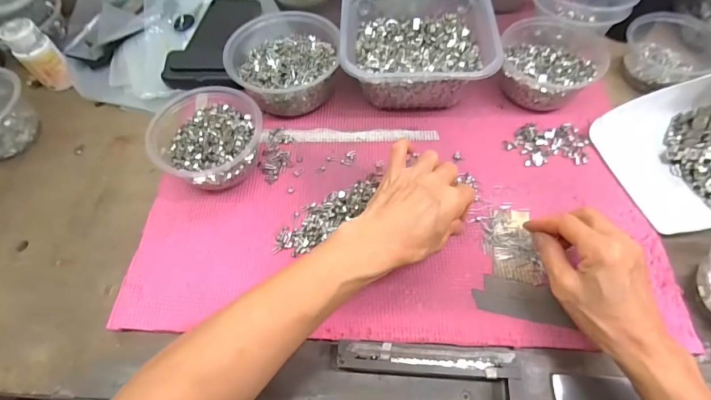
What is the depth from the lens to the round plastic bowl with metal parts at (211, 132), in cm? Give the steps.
Edge pixels: (145, 136), (262, 136)
True size across the view ≈ 12.9 cm
Apparent size = 262 − 145 = 117 px
Focal length ≈ 390 px
Distance = focal length × true size ÷ apparent size = 390 × 12.9 ÷ 117 = 43.0 cm
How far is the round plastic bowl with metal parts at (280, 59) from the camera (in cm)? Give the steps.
Edge pixels: (222, 63), (339, 63)
True size across the view ≈ 14.4 cm
Apparent size = 339 − 222 = 117 px
Distance = focal length × true size ÷ apparent size = 390 × 14.4 ÷ 117 = 48.0 cm
